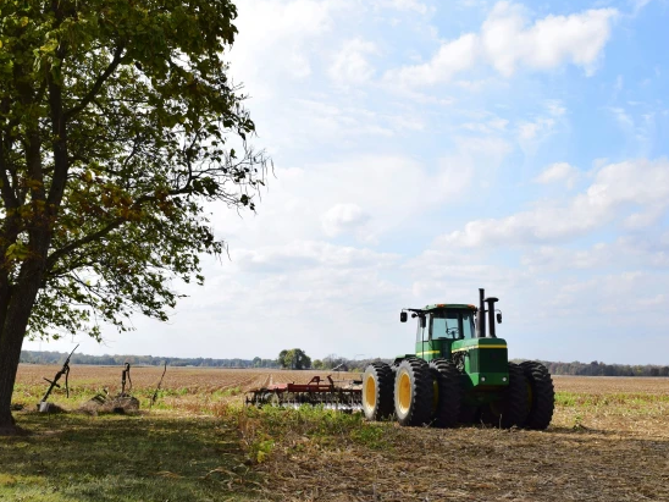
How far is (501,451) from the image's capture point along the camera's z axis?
1249cm

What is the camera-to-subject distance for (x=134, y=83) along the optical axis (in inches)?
654

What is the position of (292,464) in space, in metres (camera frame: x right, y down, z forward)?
(-0.60, 3.02, 10.12)

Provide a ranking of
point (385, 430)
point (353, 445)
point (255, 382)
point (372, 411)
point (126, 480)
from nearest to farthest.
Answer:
1. point (126, 480)
2. point (353, 445)
3. point (385, 430)
4. point (372, 411)
5. point (255, 382)

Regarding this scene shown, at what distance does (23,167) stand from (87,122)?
2085mm

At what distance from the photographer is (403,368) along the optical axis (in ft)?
55.6

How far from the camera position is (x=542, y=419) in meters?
16.8

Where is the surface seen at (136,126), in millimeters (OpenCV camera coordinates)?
(-4312, -2705, 15175)

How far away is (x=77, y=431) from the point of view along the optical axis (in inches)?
548

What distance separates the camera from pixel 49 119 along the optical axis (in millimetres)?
14268

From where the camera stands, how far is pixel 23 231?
13705 mm

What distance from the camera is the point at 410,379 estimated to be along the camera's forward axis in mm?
16139

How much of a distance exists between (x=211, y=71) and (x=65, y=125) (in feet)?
10.2

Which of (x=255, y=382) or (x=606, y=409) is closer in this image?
(x=606, y=409)

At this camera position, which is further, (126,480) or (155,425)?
(155,425)

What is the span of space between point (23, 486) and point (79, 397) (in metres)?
18.4

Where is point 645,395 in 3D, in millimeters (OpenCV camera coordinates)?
(16438, 7627, 39033)

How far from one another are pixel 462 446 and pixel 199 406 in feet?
35.2

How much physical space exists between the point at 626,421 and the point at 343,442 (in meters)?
10.8

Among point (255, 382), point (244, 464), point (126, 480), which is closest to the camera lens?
point (126, 480)

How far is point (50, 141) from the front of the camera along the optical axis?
14845mm

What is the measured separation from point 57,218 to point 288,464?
6489mm

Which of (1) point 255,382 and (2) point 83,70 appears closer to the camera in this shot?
(2) point 83,70
